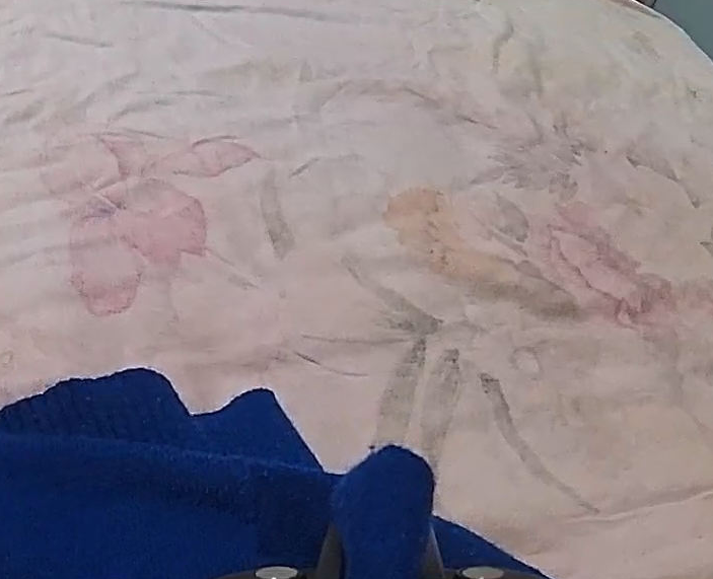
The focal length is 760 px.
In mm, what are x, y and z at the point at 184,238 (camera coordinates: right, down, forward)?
(-61, -18, 263)

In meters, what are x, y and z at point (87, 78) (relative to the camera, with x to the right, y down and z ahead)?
(-0.121, -0.097, 0.318)

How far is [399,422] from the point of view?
230 mm

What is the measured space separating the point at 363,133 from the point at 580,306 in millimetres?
125

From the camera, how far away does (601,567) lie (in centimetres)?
20.9

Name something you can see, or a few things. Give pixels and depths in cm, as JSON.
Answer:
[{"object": "pink flowered bedsheet", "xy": [284, 136], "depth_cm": 32.2}]

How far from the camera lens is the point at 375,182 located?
12.37 inches

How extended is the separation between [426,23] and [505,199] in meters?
0.17

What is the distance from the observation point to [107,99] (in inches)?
12.21

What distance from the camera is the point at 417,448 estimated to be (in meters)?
0.23

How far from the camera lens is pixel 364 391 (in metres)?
0.24

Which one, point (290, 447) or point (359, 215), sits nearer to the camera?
point (290, 447)

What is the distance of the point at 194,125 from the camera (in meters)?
0.31

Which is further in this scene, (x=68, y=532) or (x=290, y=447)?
(x=290, y=447)

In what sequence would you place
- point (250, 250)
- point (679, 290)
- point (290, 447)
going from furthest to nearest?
1. point (679, 290)
2. point (250, 250)
3. point (290, 447)

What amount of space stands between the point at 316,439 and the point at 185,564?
0.08 meters

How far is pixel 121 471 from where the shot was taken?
15.6 cm

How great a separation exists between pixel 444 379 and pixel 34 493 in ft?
0.46
